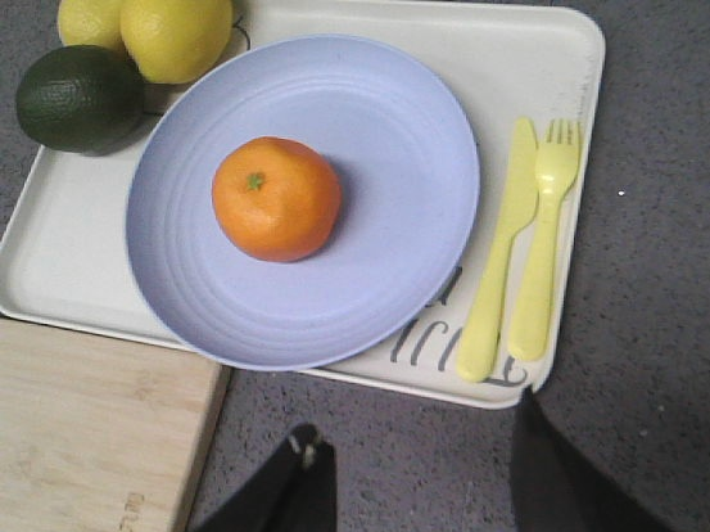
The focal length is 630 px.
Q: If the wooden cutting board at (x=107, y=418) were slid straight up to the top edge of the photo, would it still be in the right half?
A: no
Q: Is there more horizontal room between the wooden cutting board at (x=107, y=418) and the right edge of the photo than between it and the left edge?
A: yes
